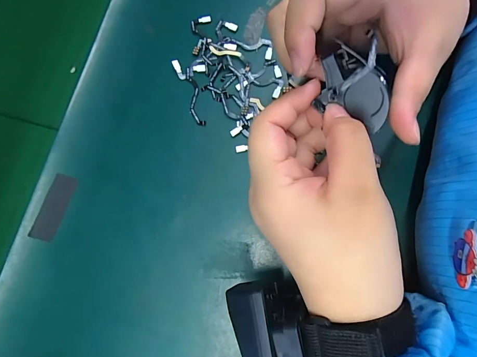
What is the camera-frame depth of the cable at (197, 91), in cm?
27.1
